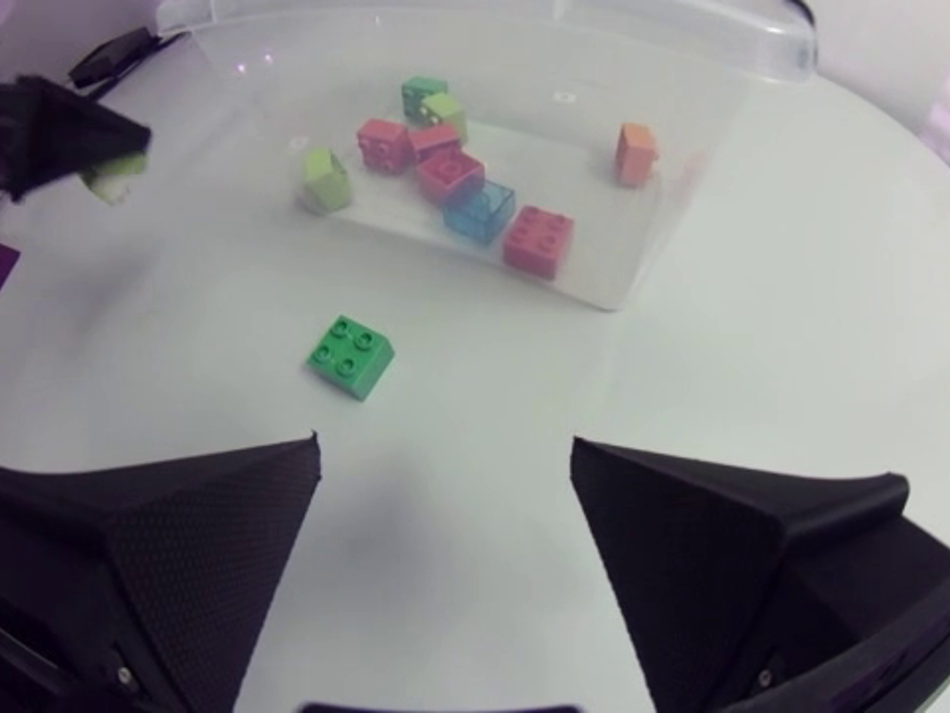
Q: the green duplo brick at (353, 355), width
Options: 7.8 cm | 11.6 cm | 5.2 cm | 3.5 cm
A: 3.5 cm
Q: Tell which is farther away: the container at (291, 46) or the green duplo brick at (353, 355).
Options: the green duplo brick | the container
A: the green duplo brick
